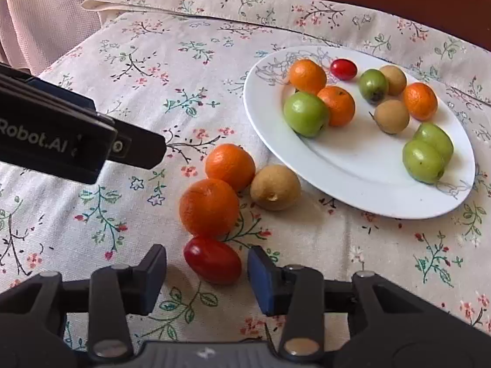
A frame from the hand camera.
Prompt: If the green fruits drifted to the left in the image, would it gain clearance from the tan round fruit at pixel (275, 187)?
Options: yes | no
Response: no

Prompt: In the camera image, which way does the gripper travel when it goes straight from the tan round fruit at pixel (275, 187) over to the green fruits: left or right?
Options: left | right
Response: right

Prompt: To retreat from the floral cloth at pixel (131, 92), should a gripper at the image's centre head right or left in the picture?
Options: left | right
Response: right

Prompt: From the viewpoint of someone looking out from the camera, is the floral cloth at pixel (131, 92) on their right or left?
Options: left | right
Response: left

